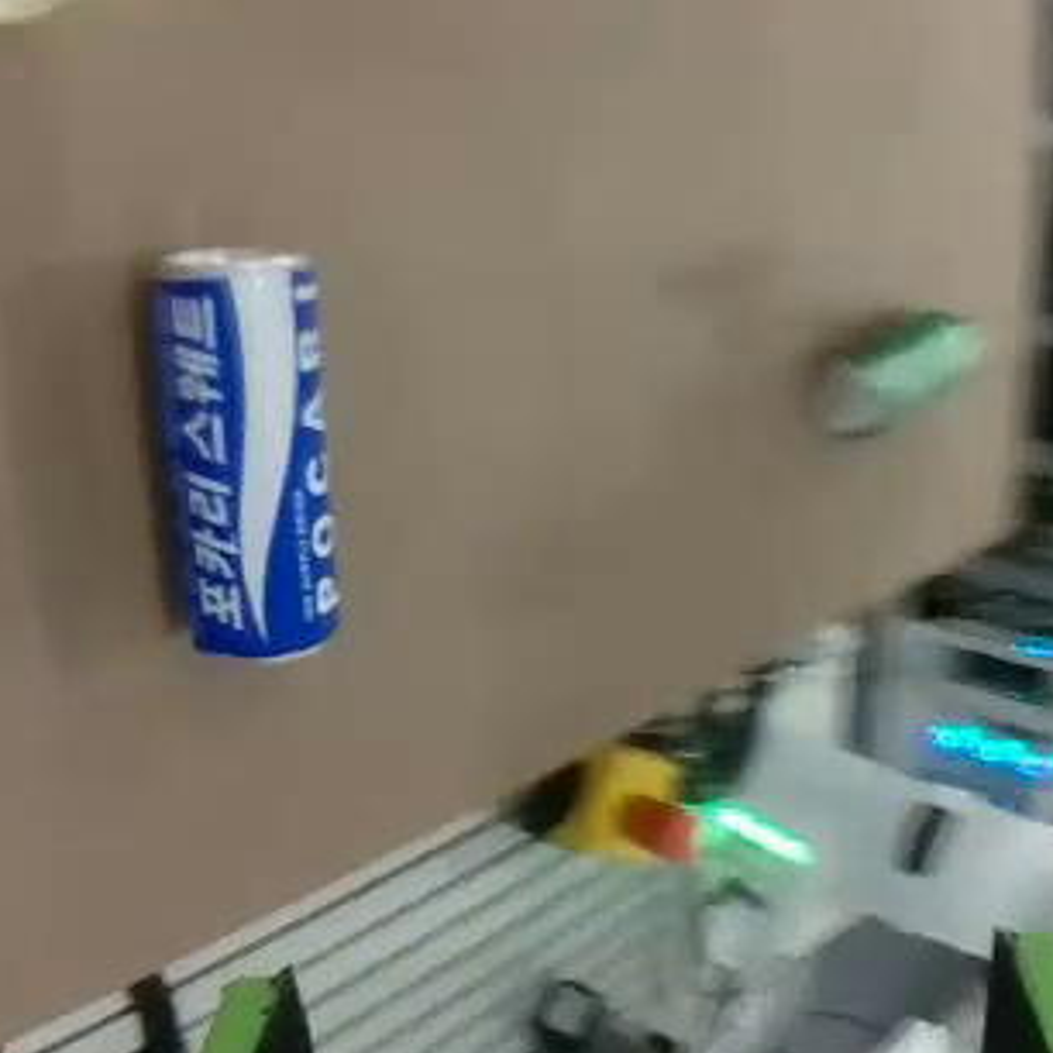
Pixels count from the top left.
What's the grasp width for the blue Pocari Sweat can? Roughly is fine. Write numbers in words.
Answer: Five centimetres
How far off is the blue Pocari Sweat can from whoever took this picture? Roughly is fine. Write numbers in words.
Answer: Thirty-six centimetres
